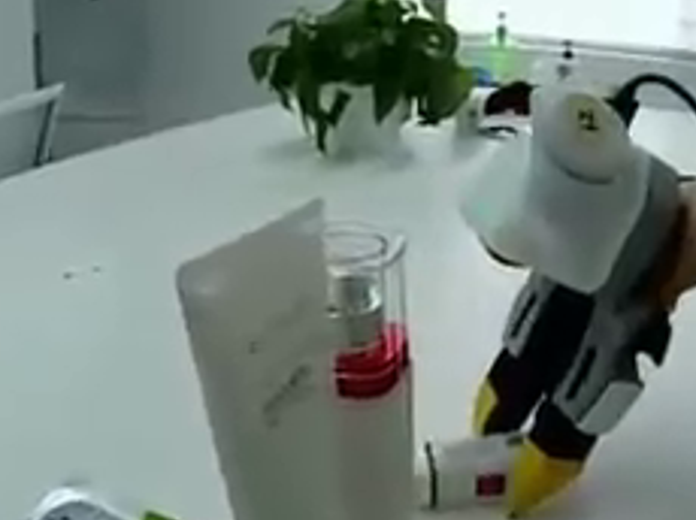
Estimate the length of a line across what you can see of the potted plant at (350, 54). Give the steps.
Physical size ≈ 34.8 cm
Edge pixels: (262, 84), (449, 22)
Apparent size = √((449 − 262)² + (84 − 22)²) = 197 px
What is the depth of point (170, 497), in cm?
31.6
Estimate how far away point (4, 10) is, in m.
2.229
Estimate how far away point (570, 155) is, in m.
0.226
